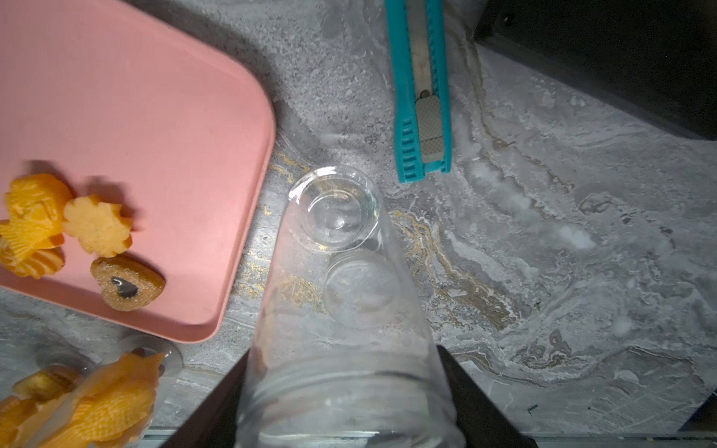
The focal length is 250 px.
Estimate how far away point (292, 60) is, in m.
0.147
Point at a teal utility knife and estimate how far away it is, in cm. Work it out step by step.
Pixel: (416, 39)
Endpoints: (395, 91), (448, 87)
Size in pixels = √((448 - 395)² + (91 - 87)²) = 53 px
Physical size ≈ 3.0 cm
Depth = focal length · physical size / size in pixels = 250 · 3.0 / 53 = 14.2 cm
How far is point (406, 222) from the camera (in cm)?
18.7
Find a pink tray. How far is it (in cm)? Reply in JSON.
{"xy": [133, 112], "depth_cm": 15.6}
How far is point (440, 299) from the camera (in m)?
0.216
